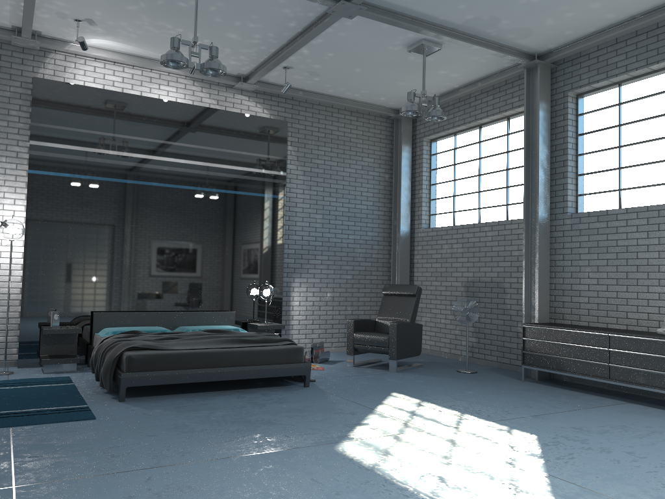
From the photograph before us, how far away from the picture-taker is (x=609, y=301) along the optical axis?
645cm

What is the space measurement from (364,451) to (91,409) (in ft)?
8.07

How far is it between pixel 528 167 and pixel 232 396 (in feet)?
14.9

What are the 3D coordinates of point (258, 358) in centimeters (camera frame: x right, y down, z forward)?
(-74, 110, 582)

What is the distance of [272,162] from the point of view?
850cm

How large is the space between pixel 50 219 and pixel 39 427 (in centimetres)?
348

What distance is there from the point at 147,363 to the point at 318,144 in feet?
16.0

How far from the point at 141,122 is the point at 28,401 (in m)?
3.95

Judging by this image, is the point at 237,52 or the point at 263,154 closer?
the point at 237,52

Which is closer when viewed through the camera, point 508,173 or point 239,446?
point 239,446

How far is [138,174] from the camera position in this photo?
24.8 feet

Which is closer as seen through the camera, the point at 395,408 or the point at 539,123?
the point at 395,408

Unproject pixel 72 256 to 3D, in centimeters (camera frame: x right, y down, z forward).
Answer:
(-321, 9, 712)

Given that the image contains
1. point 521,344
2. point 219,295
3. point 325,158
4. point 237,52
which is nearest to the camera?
point 521,344

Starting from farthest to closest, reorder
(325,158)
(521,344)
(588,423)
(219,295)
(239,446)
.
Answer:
(325,158) > (219,295) > (521,344) > (588,423) > (239,446)

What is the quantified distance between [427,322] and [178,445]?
5.88 meters

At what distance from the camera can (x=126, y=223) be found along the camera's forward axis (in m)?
7.44

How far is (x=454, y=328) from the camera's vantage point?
8.61 metres

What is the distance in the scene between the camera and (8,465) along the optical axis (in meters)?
3.38

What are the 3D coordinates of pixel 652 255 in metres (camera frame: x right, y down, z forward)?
(3.36, 0.06, 6.04)

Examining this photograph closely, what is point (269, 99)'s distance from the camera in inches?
342

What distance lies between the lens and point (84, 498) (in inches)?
115

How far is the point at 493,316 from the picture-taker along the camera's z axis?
795 centimetres
